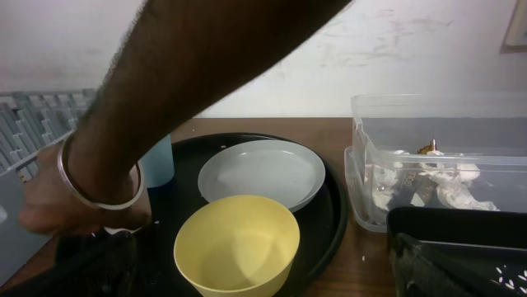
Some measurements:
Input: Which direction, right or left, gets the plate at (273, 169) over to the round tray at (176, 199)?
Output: left
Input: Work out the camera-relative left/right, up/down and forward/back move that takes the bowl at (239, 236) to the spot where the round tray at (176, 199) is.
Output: left: 99 millimetres / up: 26 millimetres / forward: 86 millimetres
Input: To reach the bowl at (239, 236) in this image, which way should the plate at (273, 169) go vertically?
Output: down
